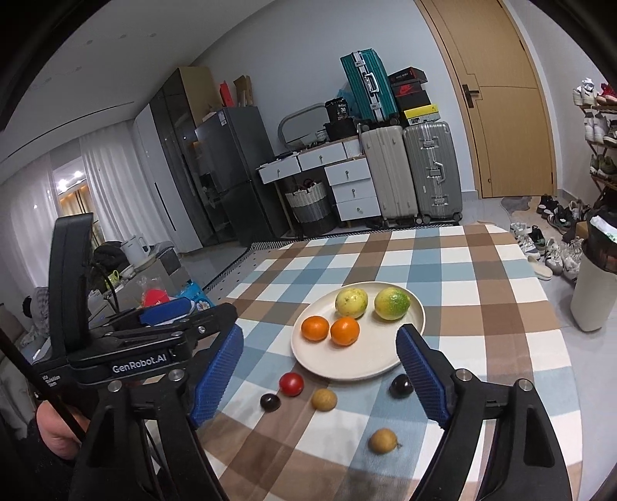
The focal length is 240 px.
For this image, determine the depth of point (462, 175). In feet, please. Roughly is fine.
~6 ft
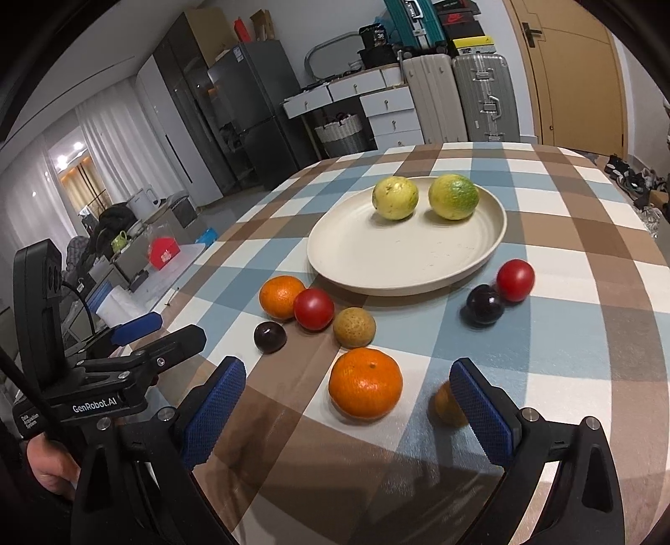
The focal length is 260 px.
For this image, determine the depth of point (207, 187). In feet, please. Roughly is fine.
~9 ft
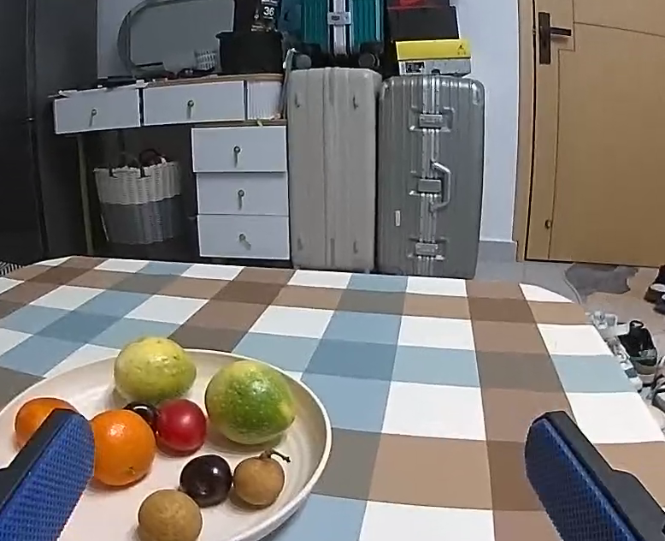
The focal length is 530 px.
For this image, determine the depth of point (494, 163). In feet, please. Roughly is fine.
~7 ft
